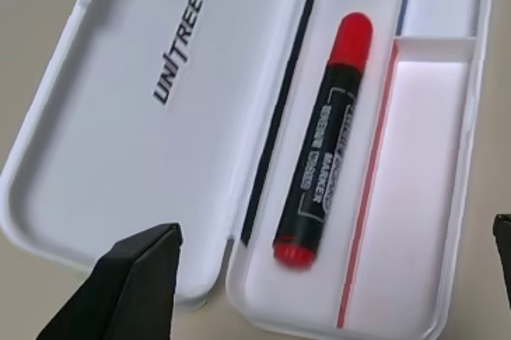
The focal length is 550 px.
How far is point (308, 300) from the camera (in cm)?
22.0
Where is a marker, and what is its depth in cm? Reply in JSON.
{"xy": [307, 206], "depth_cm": 22.4}
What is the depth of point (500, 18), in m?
0.250
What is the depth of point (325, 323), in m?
0.215
